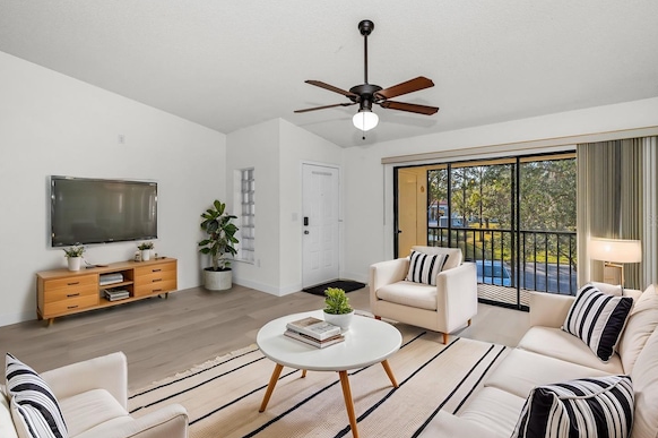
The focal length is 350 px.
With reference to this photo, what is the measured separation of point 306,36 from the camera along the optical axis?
117 inches

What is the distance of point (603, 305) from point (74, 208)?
513 cm

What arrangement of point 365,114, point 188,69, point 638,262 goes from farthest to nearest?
point 188,69
point 638,262
point 365,114

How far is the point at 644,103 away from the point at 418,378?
3449mm

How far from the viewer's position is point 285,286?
496 cm

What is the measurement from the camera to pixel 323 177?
575cm

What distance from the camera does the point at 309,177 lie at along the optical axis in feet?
17.8

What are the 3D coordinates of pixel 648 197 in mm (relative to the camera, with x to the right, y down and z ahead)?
(3066, -205, 3364)

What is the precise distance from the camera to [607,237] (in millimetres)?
3575

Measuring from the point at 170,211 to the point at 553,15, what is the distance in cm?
487

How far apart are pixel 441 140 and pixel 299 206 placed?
2.23m

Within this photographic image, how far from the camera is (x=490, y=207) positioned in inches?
184

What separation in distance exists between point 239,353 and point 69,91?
12.1 ft

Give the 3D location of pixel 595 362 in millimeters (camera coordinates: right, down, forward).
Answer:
(1471, 794, 1930)

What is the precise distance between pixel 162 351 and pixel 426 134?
419 cm

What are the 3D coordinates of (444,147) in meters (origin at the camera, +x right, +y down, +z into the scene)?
(1.59, -0.98, 4.81)

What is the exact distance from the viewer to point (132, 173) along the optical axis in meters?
4.68

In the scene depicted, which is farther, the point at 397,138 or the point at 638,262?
the point at 397,138

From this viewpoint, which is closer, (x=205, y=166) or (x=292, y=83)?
(x=292, y=83)

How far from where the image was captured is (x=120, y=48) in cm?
338

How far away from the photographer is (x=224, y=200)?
5.77 metres

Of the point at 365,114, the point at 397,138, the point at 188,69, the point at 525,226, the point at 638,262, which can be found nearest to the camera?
the point at 365,114

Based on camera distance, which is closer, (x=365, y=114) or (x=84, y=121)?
(x=365, y=114)
